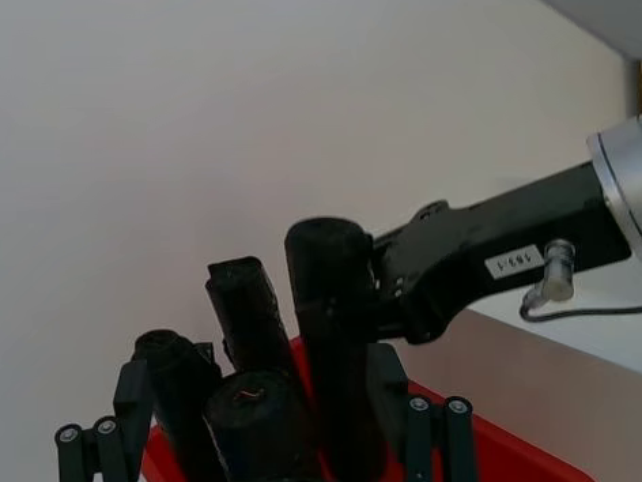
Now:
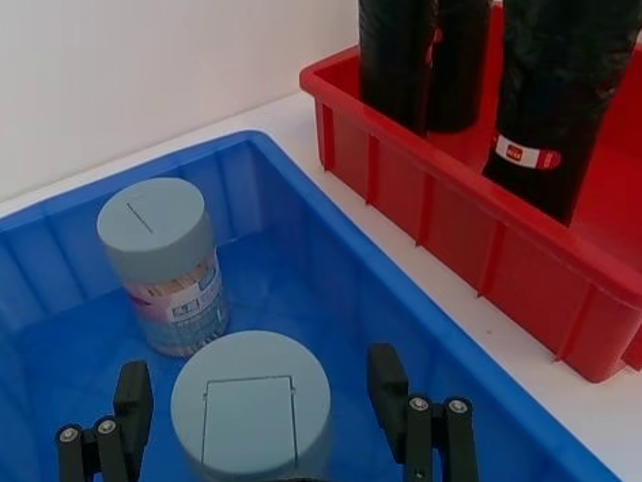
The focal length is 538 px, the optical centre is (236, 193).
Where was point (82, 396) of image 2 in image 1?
out of view
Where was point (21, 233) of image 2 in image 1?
out of view
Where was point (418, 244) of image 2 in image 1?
out of view
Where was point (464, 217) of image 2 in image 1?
out of view
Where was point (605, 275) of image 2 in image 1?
out of view
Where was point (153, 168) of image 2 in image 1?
out of view
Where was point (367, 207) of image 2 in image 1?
out of view
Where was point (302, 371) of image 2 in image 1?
out of view
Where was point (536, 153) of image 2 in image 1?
out of view
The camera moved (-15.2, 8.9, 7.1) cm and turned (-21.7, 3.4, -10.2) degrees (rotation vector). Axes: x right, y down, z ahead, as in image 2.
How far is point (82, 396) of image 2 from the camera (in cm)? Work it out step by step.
In image 1: out of view, so can't triangulate
Depth by eye ~ 25.6 cm
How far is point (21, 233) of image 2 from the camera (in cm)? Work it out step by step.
In image 1: out of view, so can't triangulate
Depth by eye ~ 25.7 cm
